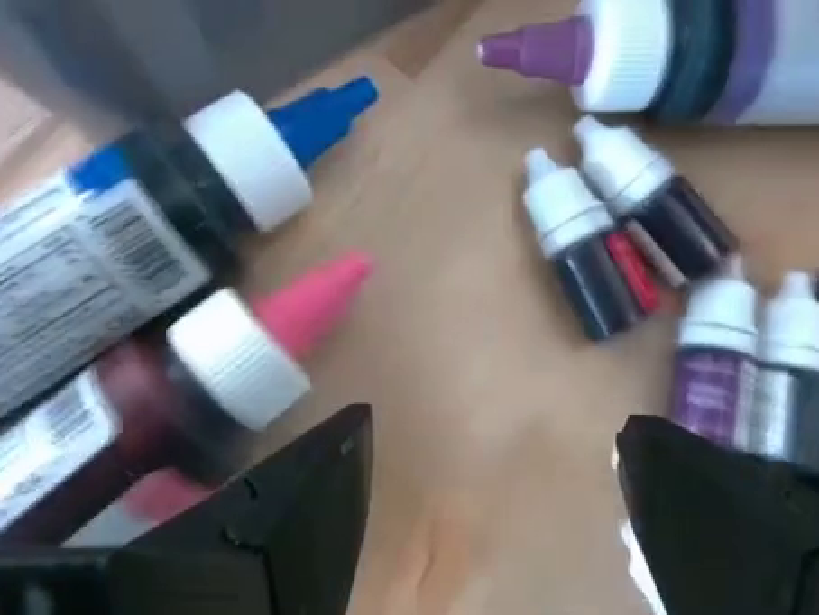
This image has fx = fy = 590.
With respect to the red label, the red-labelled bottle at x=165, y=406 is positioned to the left in the frame.
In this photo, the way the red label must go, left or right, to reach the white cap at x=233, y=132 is left.
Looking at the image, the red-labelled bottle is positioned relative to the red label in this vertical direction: down.
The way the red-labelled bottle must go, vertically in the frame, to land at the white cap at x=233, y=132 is up.
